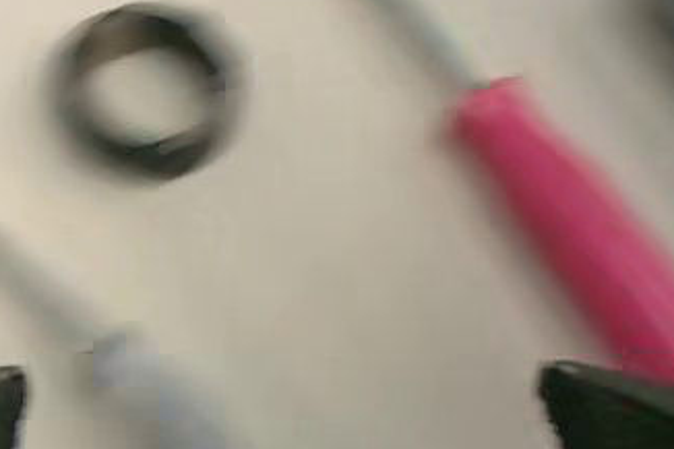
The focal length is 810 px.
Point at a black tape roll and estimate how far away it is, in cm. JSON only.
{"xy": [131, 30], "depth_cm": 19.5}
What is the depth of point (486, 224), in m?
0.199
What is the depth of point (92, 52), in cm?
19.1
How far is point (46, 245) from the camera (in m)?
0.179
